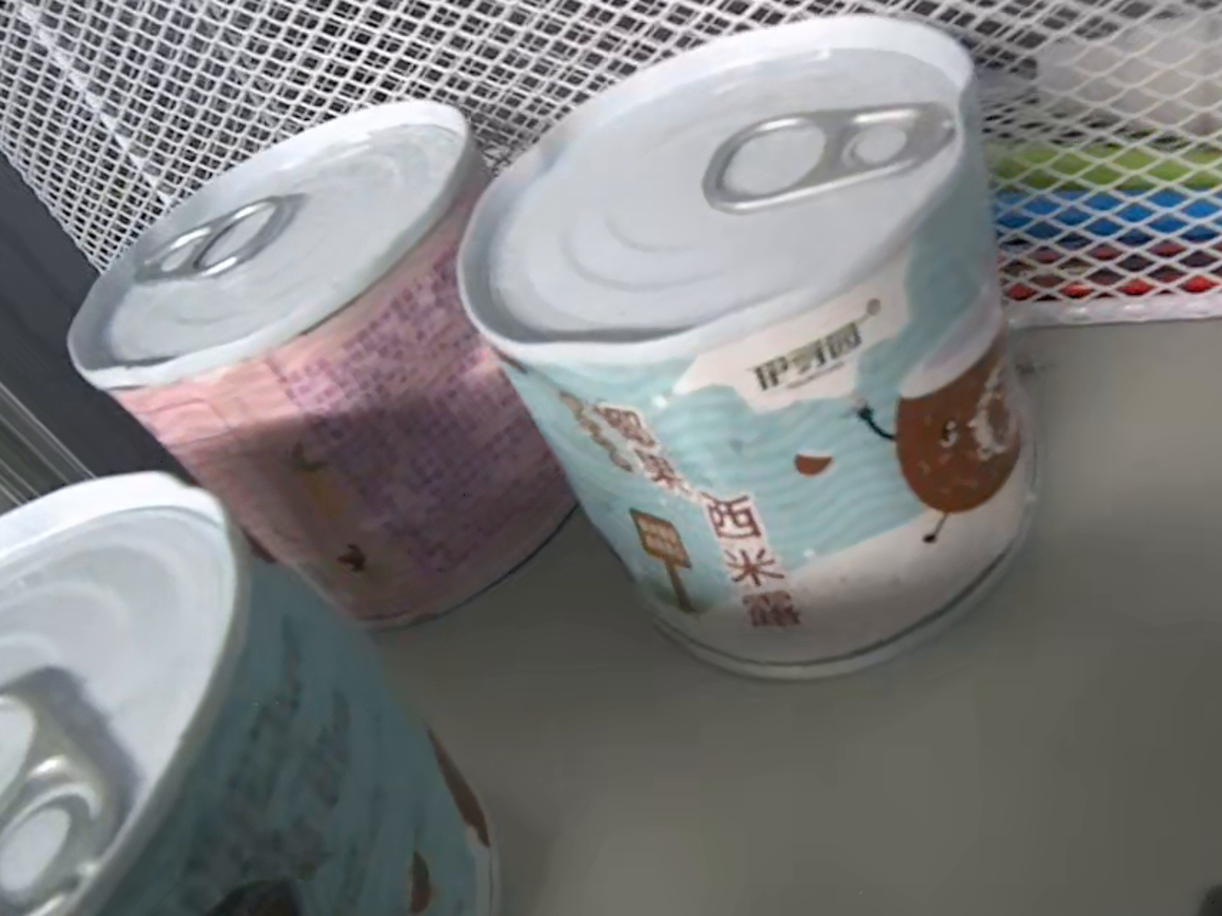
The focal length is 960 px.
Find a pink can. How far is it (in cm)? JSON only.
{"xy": [326, 420], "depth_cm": 15.2}
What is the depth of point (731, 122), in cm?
14.5
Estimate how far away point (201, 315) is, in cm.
15.7
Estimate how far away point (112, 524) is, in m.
0.120
